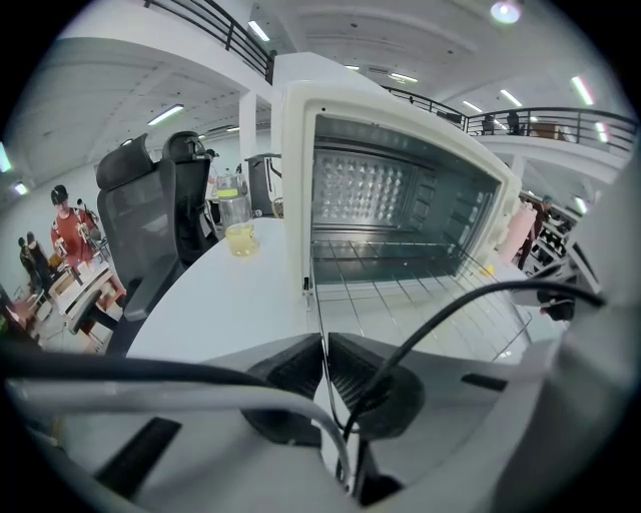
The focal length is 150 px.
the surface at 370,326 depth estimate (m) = 0.195
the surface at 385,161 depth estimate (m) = 0.341
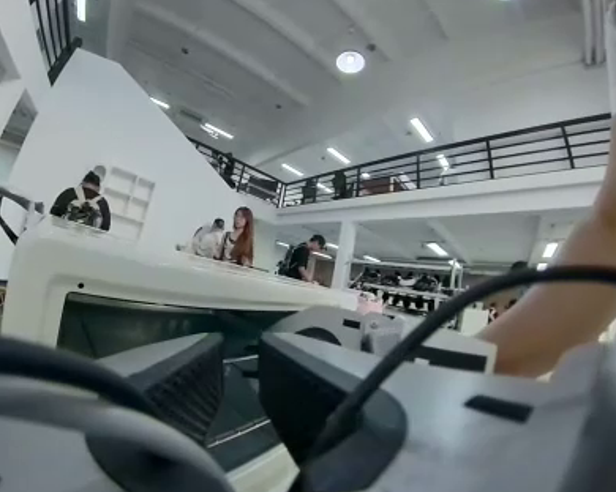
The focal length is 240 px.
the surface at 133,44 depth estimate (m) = 3.327
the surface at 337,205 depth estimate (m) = 5.108
